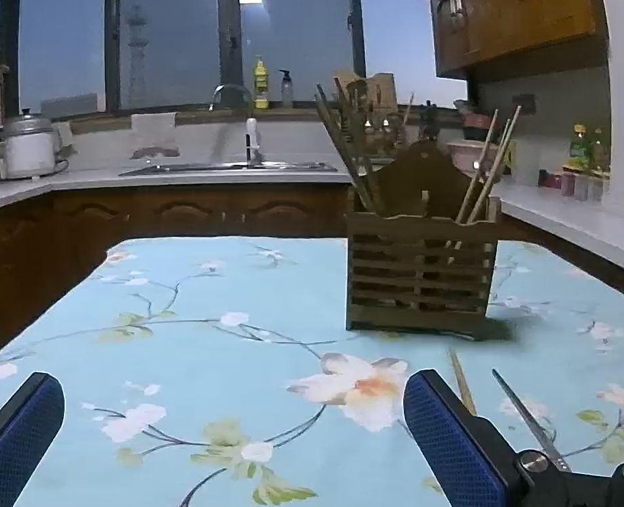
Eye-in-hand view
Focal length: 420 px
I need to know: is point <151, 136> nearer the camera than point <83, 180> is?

No

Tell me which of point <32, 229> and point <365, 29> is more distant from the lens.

Point <365, 29>

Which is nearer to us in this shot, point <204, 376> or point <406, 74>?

Point <204, 376>

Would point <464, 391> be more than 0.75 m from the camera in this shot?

No

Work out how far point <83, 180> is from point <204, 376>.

1.36 m

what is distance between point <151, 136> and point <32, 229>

0.80 m

